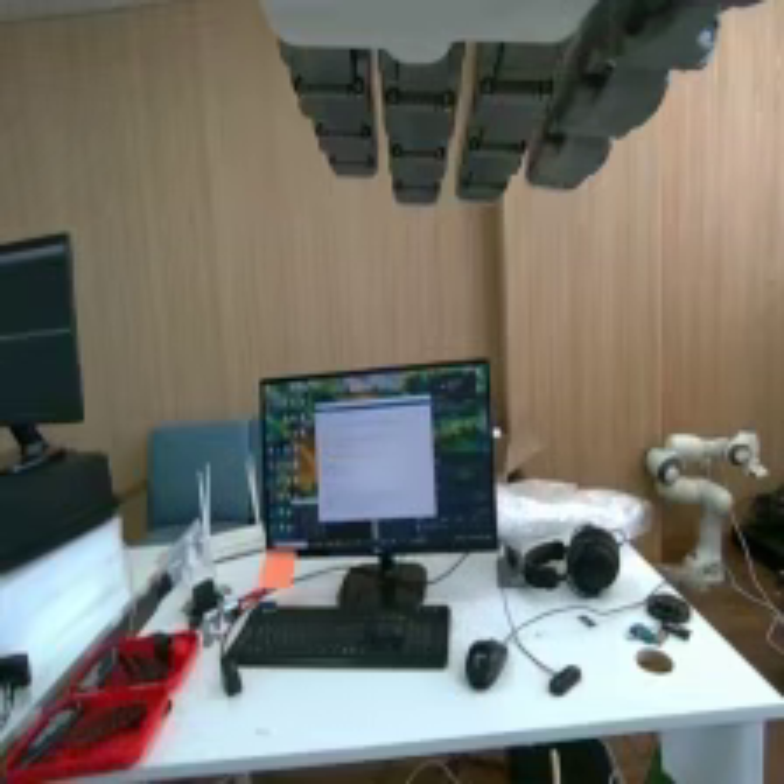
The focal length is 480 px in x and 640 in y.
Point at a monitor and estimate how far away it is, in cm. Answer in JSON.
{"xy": [397, 460], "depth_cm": 110.7}
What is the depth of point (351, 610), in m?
1.051
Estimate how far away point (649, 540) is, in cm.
264.8
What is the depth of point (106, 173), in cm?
275.5
